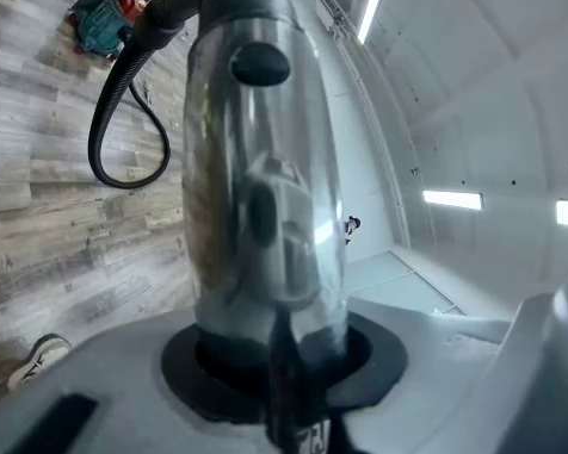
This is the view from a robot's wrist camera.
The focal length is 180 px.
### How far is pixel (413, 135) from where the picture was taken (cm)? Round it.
About 324 cm.

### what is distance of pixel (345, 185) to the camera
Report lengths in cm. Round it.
About 384 cm.

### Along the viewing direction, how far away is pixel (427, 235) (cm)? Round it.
About 362 cm.

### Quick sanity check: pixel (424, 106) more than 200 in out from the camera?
No.

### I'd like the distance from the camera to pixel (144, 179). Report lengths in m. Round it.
About 0.90 m.

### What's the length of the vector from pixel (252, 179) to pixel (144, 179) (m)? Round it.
About 1.20 m.

